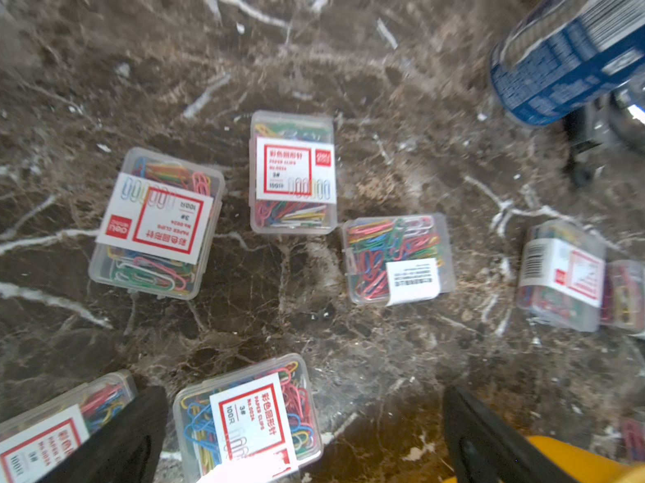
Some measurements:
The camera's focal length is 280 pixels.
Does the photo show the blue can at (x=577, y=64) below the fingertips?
No.
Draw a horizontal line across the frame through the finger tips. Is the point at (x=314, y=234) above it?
Yes.
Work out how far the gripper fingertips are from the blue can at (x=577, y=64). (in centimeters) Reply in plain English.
Around 27.2 centimetres, I'd say.
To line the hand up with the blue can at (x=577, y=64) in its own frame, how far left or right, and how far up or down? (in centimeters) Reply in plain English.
Shift 19.1 centimetres to the right and 10.7 centimetres up.
